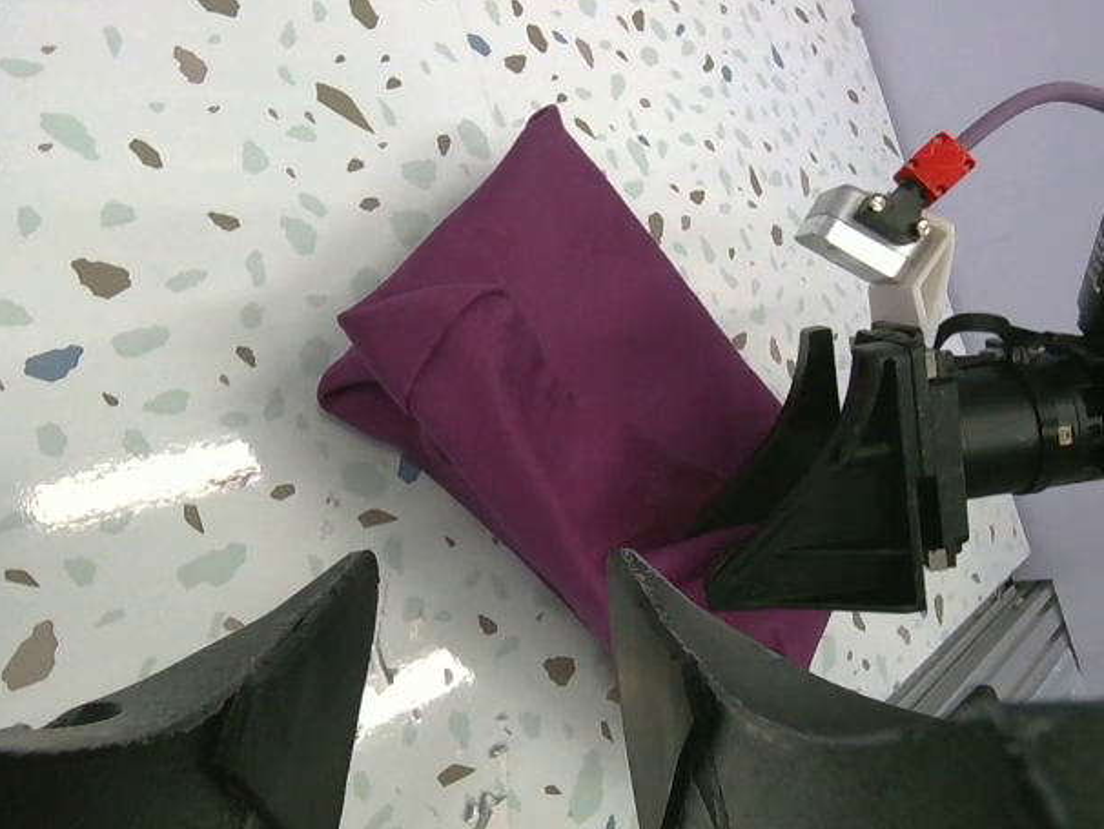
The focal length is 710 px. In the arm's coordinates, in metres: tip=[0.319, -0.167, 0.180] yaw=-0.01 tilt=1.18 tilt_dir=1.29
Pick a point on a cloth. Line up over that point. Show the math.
Cloth: pixel (534, 358)
Spot straight below the gripper: (273, 592)
Gap right in the image ≈ 0.075 m
Gap up in the image ≈ 0.093 m
Image right, in the arm's axes = (cos(yaw), sin(yaw)) = (cos(-0.01), sin(-0.01)) = (1.000, -0.010)
Image up, in the arm's axes = (-sin(yaw), cos(yaw)) = (0.010, 1.000)
Move = gap right × image right + gap up × image up = 0.075 × (1.000, -0.010) + 0.093 × (0.010, 1.000) = (0.076, 0.092) m
New position = tip + move = (0.319, -0.167) + (0.076, 0.092) = (0.395, -0.075) m
Length of the move = √(0.076² + 0.092²) = 0.119 m
Lined up before moving (within 0.02 m)? 0.119 ≥ 0.02, so no
